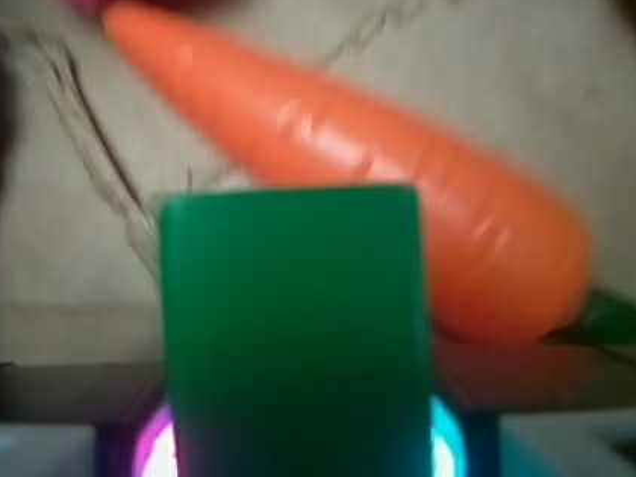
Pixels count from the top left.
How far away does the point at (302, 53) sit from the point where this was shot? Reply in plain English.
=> From the lens, the point at (302, 53) is about 4.0 inches away.
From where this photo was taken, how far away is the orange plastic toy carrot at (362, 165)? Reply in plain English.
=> The orange plastic toy carrot at (362, 165) lies at roughly 3.3 inches from the camera.
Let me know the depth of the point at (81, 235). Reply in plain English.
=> In this image, the depth of the point at (81, 235) is roughly 3.9 inches.
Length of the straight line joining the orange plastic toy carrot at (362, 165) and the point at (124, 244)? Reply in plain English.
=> From the orange plastic toy carrot at (362, 165) to the point at (124, 244) it is 2.0 inches.
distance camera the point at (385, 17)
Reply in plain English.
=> From the viewpoint of this photo, the point at (385, 17) is 4.1 inches away.
